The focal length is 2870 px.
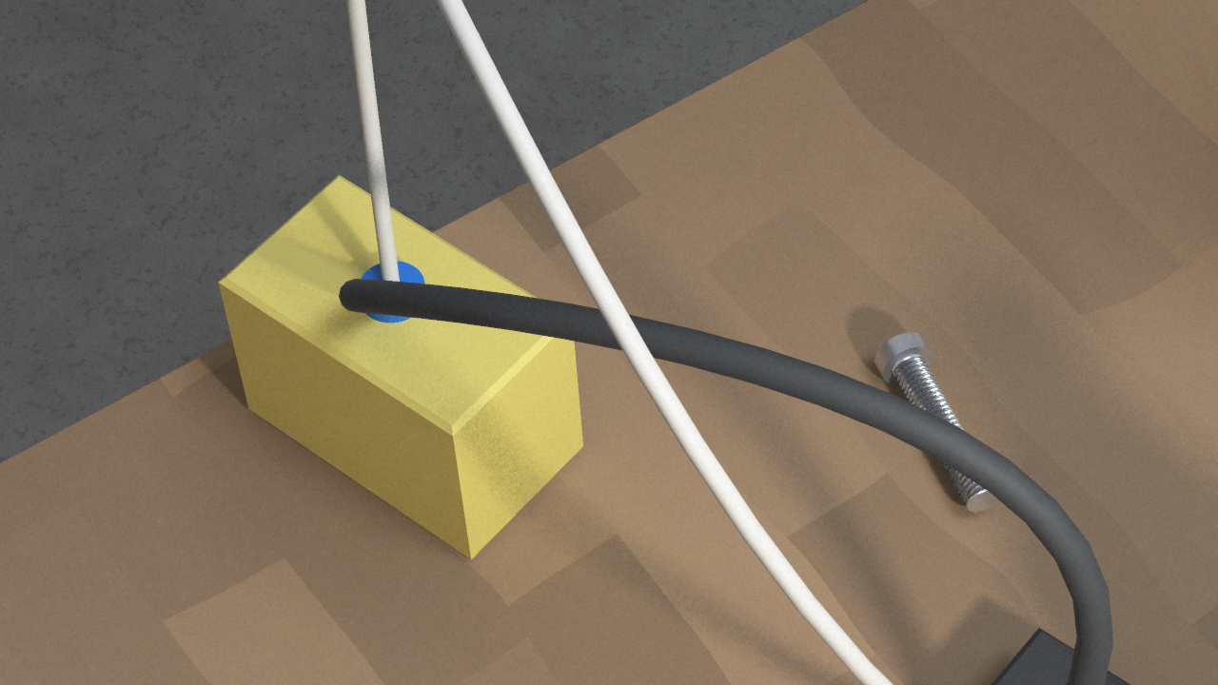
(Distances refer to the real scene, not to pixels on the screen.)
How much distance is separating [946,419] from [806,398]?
209 mm

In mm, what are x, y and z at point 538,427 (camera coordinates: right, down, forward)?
(-23, 27, 919)

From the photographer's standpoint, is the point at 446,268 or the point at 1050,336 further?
the point at 1050,336

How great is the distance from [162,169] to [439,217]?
0.224m

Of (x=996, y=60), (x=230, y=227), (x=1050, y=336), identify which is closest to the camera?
(x=1050, y=336)

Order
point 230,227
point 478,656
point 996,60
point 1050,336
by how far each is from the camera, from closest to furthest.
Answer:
point 478,656
point 1050,336
point 996,60
point 230,227

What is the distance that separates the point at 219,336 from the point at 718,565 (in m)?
1.239

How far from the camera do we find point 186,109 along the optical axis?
226.0 cm

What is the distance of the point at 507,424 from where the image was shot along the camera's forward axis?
90.1cm

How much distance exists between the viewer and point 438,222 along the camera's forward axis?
7.144 feet

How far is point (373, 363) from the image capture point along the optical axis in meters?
0.891

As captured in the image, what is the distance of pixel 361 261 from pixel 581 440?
0.098 meters

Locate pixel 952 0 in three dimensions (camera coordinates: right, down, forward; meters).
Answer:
(0.128, -0.128, 1.075)

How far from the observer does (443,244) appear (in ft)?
3.015

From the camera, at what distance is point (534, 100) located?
88.58 inches

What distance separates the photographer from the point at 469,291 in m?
0.791

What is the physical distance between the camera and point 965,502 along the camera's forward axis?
0.924 metres

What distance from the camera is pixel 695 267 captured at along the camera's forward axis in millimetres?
1001

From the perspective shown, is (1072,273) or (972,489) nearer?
(972,489)

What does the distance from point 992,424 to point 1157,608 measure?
0.087m

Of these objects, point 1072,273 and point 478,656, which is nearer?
point 478,656

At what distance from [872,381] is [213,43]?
55.86 inches

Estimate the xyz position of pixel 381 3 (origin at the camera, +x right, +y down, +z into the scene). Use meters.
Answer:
(-0.184, -0.274, 2.322)
